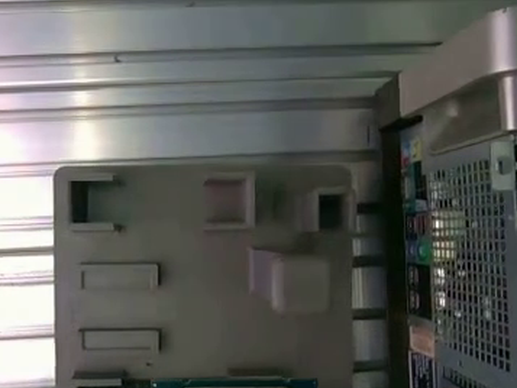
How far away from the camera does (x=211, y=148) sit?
1.397 feet

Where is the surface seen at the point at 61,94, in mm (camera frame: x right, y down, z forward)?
(-144, -73, 413)

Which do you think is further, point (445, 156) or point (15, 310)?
point (15, 310)

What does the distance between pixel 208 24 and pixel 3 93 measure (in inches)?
6.28

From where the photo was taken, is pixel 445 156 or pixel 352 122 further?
pixel 352 122

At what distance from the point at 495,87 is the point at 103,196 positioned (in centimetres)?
25.8

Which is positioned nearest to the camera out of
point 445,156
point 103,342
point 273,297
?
point 273,297

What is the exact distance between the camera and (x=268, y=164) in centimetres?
43.2

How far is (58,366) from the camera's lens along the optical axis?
15.48 inches

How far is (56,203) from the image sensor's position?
0.401 meters

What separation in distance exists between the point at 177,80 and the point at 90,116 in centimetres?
6.9

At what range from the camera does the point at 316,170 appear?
1.417 ft

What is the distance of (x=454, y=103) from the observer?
13.51 inches

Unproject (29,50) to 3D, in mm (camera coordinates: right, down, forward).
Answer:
(-167, -105, 412)

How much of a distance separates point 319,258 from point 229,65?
19.9cm

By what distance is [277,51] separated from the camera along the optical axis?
0.441 meters

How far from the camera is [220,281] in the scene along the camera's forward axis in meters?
0.415
